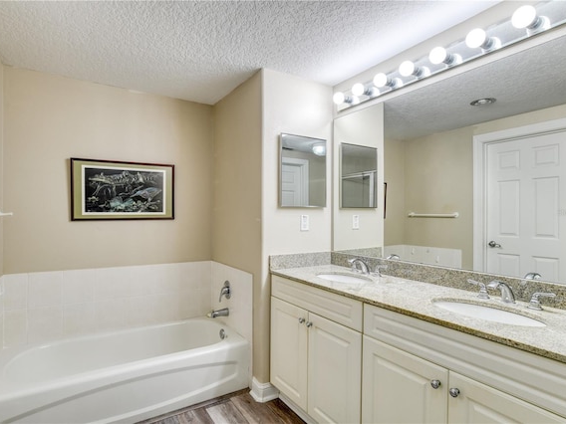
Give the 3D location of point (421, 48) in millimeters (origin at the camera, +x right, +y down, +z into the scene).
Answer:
(833, -992, 1953)

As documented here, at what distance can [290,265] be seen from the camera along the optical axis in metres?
2.36

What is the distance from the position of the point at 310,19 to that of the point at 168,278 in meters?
2.28

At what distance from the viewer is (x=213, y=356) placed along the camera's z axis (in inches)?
88.7

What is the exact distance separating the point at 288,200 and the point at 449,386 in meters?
1.48

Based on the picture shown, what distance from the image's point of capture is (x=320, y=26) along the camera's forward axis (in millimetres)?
1767

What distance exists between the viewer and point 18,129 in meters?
2.22

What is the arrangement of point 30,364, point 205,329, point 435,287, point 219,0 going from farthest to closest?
point 205,329 > point 30,364 > point 435,287 > point 219,0

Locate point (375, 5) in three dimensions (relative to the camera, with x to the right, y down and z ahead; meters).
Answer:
(0.46, -1.03, 1.60)

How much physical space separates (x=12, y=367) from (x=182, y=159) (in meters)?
1.92

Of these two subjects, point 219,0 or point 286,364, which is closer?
point 219,0

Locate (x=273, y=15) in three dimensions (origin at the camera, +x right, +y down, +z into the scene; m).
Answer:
(-0.05, -1.03, 1.66)

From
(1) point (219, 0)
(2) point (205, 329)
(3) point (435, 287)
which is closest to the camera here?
(1) point (219, 0)

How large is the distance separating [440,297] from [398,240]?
2.05 feet

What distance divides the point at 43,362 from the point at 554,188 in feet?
10.7

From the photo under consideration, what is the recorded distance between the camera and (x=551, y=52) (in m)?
1.51

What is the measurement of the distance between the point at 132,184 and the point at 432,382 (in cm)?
247

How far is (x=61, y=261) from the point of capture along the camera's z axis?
7.80ft

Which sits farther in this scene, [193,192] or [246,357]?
[193,192]

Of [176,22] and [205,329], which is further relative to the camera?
[205,329]

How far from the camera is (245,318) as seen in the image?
2.47 m

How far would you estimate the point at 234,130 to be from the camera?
2.64 metres

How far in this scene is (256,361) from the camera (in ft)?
7.69
